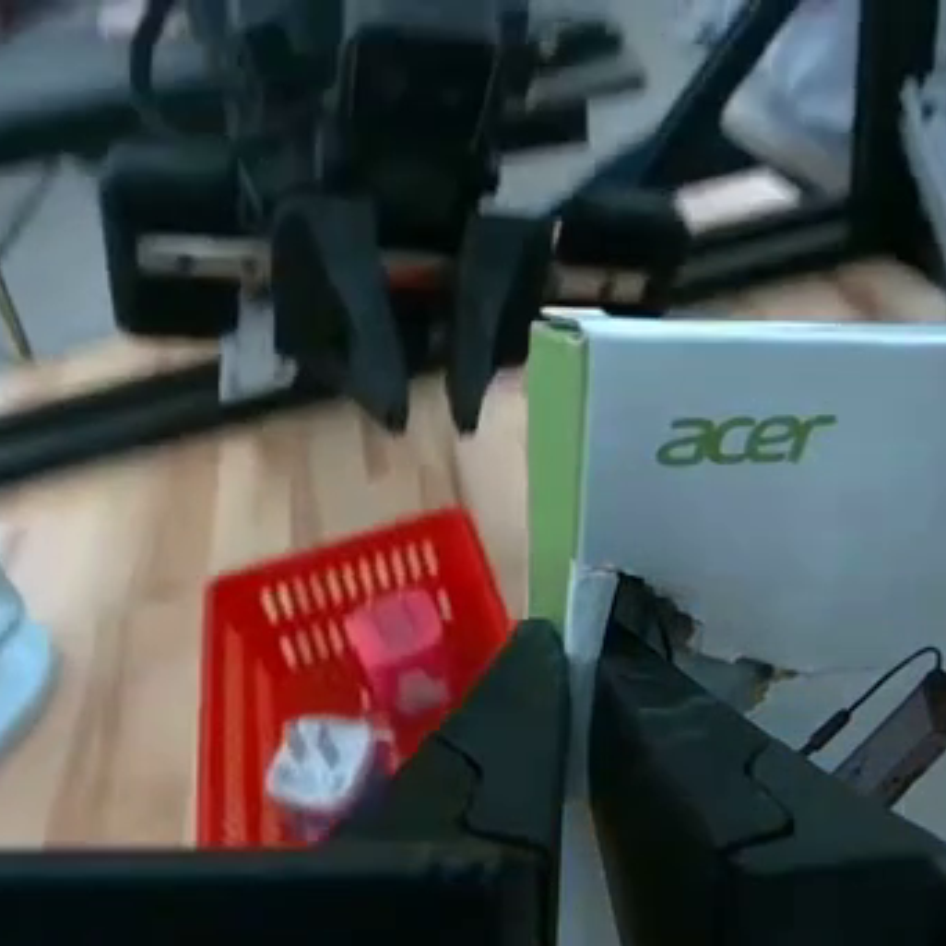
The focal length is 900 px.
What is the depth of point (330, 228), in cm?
26.3
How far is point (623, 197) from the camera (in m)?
0.304
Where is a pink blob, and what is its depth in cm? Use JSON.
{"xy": [402, 643], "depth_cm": 34.1}
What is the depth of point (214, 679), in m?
0.325
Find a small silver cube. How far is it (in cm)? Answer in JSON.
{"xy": [313, 762], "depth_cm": 30.5}
